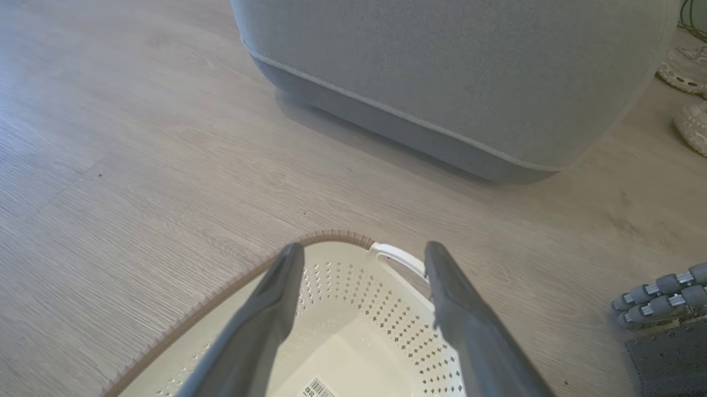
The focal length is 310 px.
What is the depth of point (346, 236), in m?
0.303
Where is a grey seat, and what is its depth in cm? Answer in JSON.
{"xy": [493, 82], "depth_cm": 36.9}
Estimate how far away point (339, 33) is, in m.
0.409
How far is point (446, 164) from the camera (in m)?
0.591
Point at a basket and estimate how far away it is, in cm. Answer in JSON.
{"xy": [365, 353], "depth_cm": 38.7}
